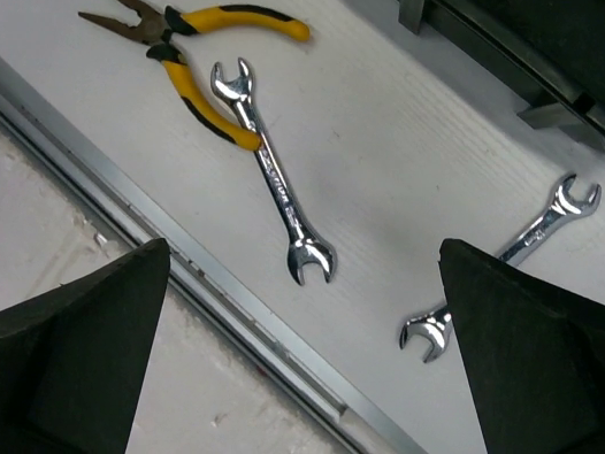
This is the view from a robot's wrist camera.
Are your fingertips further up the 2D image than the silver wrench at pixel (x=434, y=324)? yes
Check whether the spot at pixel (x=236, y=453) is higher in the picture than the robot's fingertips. no
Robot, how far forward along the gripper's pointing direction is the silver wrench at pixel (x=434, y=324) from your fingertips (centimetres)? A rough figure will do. 4
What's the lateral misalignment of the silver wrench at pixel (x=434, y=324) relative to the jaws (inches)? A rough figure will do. 3 right
